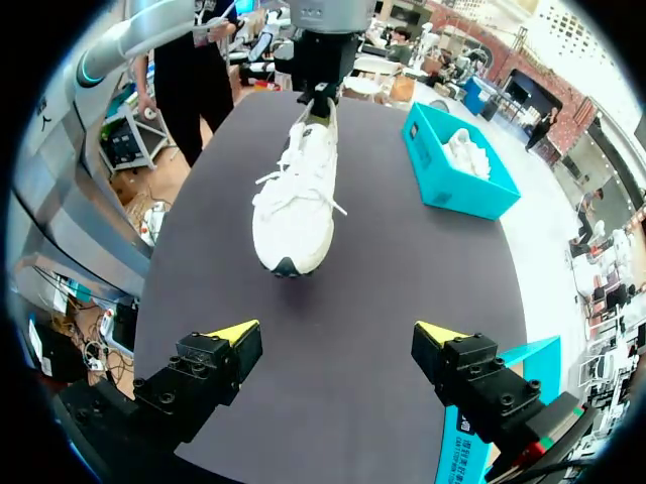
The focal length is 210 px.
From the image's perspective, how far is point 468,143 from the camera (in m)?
0.538

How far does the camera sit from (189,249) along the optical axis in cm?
36.6

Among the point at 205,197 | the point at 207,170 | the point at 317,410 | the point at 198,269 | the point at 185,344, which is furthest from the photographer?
the point at 207,170

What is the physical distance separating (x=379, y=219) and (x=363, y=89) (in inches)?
76.27

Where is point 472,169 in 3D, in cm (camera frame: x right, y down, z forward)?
(42.4, -24.6, 53.9)

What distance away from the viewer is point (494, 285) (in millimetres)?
449

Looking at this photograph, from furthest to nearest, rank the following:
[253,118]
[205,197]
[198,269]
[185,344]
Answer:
[253,118] > [205,197] > [198,269] > [185,344]

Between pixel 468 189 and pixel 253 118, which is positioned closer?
pixel 468 189

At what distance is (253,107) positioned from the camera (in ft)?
2.096

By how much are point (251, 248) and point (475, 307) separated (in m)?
0.516

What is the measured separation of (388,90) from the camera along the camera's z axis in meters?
2.076

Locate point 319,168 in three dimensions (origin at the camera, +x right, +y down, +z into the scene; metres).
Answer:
(-0.022, -0.095, 0.244)

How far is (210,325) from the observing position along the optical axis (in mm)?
313

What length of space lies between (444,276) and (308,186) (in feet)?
1.205

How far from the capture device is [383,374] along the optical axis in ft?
1.068

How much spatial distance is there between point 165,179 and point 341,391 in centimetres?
199.7

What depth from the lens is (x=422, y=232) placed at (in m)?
0.481

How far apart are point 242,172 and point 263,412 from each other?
20.83 inches

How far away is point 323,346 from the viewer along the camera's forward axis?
1.101 feet

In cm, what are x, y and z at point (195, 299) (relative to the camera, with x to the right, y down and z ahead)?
(-26.9, 9.8, 32.6)

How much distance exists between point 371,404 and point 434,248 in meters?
0.364

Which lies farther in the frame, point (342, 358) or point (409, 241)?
point (409, 241)

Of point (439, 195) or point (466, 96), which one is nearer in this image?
point (439, 195)
